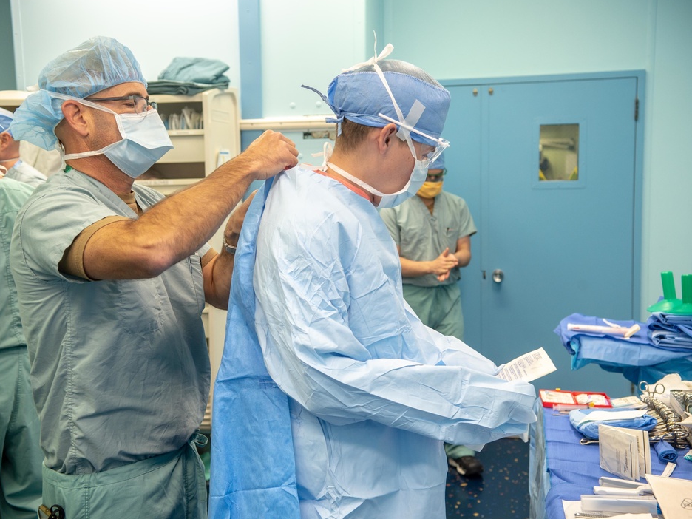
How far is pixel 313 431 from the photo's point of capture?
46.6 inches

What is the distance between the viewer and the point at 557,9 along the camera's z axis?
383 cm

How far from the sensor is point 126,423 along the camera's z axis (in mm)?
1360

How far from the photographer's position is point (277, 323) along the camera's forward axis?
1.13 meters

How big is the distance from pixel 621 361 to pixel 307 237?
5.04 ft

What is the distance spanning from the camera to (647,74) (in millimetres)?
3749

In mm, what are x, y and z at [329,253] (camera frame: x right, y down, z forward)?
(-30, -11, 1149)

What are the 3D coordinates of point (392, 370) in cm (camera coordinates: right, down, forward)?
(8, 19, 110)

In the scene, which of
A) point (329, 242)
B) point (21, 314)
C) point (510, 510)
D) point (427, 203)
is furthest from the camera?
point (427, 203)

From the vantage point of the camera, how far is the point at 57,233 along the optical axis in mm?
1229

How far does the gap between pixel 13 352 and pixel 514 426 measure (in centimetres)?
184

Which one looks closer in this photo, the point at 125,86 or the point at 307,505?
the point at 307,505

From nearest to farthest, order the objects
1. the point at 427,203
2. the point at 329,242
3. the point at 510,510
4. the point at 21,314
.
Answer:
the point at 329,242, the point at 21,314, the point at 510,510, the point at 427,203

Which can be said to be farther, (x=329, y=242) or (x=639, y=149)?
(x=639, y=149)

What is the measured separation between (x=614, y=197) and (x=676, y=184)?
1.17 feet

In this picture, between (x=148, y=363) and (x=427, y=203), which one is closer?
(x=148, y=363)

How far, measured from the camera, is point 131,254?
1134mm

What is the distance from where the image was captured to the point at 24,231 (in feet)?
4.24

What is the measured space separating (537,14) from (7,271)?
3.26 metres

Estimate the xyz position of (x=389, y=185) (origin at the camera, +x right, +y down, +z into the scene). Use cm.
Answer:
(9, -15, 133)

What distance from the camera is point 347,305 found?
46.8 inches

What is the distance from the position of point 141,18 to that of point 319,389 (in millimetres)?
3352

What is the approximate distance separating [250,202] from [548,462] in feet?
3.47
